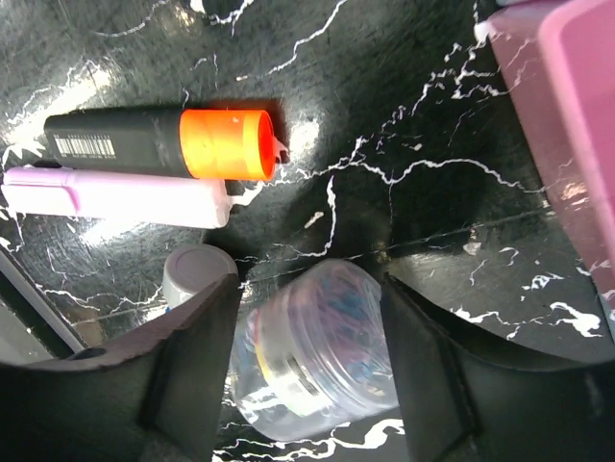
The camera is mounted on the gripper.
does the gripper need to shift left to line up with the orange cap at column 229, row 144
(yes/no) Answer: Yes
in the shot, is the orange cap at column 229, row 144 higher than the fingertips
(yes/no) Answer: Yes
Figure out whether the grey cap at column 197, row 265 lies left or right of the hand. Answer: Left
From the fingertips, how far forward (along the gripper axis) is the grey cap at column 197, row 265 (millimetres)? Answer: 17 millimetres
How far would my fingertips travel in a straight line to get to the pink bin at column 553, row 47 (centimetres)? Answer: 11.3 centimetres
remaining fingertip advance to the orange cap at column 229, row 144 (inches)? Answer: 1.3 inches
